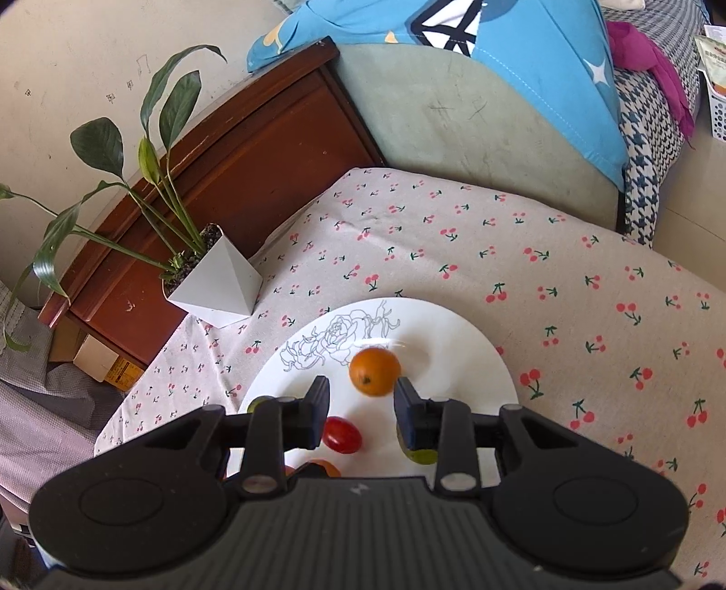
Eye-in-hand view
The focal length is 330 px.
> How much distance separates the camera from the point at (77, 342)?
approx. 19.3 in
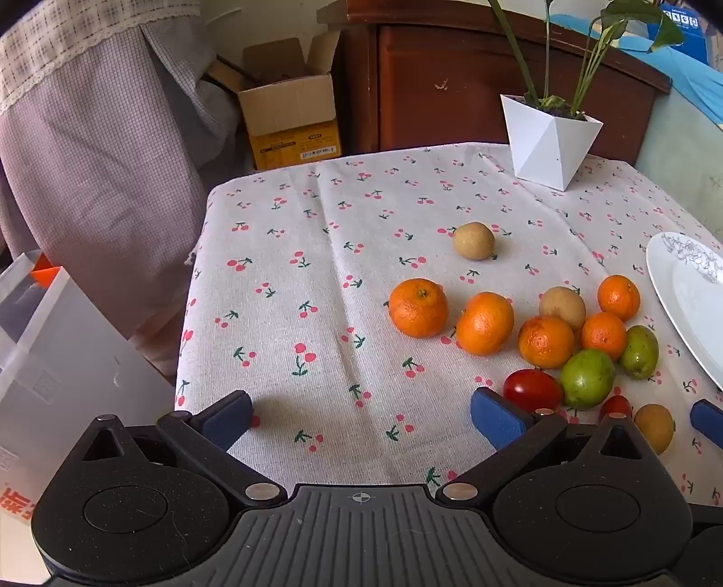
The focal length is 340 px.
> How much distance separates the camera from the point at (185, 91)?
approx. 11.1 in
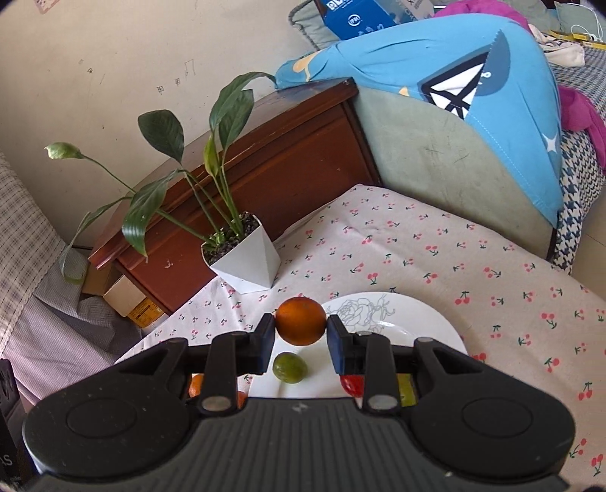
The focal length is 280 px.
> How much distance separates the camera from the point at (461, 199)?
approx. 13.1 in
